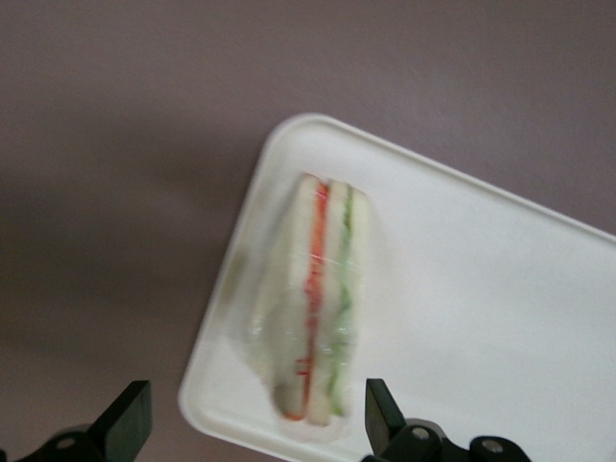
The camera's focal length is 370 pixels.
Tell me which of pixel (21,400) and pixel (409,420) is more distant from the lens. pixel (21,400)
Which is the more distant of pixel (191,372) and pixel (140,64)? pixel (191,372)
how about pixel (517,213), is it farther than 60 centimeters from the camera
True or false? false
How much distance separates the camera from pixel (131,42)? about 23.9 centimeters
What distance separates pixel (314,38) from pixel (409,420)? about 22.6 centimeters
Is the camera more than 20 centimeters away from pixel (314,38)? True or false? true
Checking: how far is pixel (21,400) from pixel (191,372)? about 13.7 centimeters
